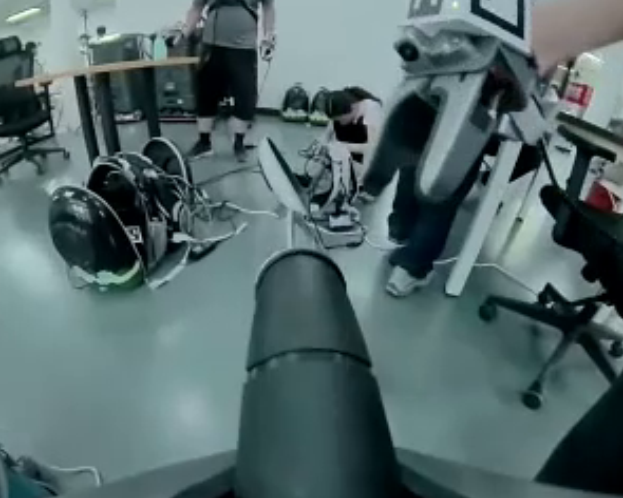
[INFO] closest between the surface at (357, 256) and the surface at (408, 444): the surface at (408, 444)
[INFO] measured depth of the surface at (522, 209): 2.1 m
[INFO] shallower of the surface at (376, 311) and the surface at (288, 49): the surface at (376, 311)
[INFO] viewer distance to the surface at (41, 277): 1.1 m
